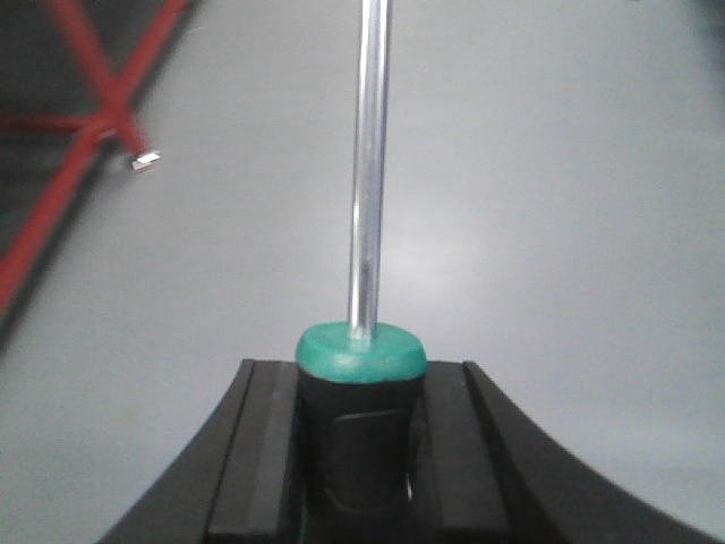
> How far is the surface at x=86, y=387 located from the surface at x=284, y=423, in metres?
Around 1.371 m.
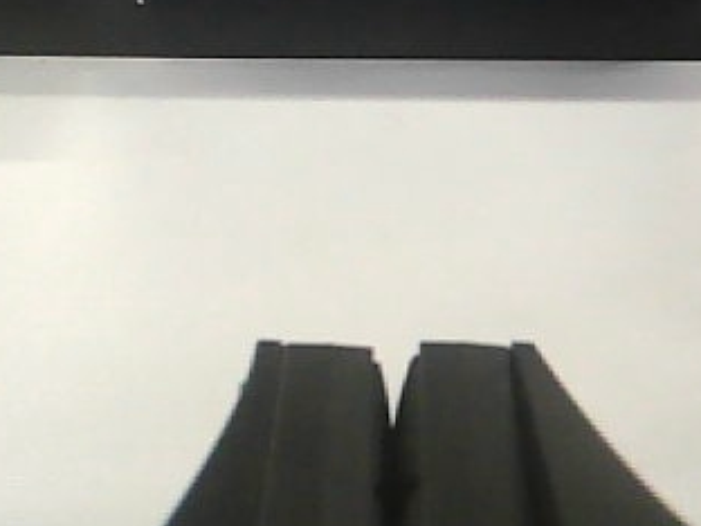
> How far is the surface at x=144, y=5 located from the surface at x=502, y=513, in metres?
Around 0.686 m.
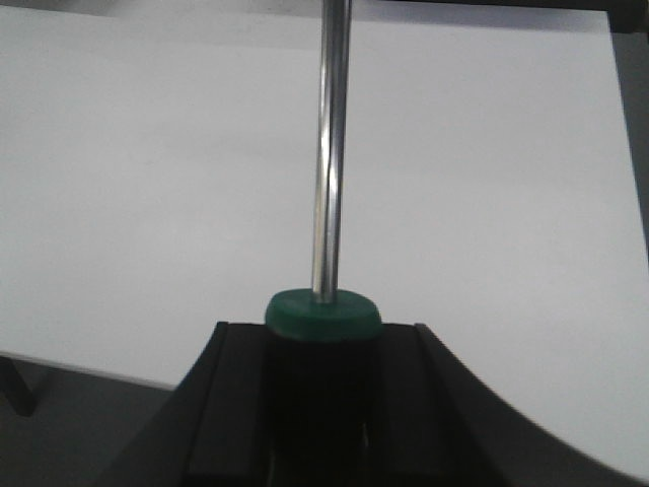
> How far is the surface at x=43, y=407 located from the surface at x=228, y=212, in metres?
Around 0.849 m.
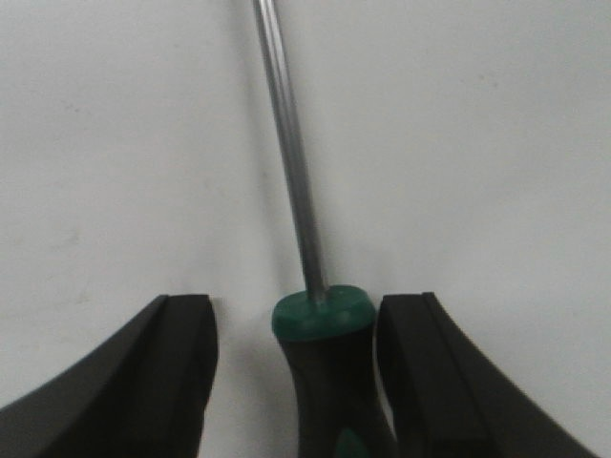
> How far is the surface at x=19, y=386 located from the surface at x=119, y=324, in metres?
Around 0.032 m.
